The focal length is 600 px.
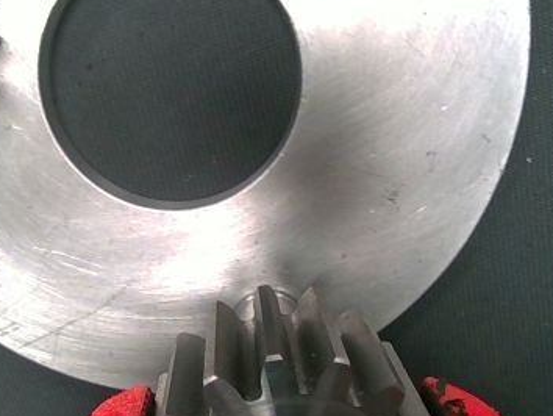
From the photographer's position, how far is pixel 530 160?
0.136 metres

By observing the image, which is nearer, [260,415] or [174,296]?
[260,415]

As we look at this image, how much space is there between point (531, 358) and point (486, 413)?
0.077 metres

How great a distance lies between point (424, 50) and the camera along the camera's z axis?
0.391ft

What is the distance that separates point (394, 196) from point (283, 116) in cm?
2.8

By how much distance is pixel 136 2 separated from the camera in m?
0.118

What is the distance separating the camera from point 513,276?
143 mm

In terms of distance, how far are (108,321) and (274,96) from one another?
0.196 ft

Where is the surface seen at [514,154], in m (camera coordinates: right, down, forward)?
(0.052, -0.012, 0.135)

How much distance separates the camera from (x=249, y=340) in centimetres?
9.5

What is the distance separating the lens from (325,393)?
0.076 meters

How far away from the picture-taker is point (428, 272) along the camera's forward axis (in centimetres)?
13.2

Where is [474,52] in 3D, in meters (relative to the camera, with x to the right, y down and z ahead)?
(0.038, -0.030, 0.120)

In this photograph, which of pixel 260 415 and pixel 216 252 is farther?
pixel 216 252

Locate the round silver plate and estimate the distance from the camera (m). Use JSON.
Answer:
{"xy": [414, 188], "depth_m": 0.126}

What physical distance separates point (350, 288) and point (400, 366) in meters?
0.040

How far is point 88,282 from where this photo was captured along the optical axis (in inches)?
4.93

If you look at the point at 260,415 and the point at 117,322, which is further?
the point at 117,322
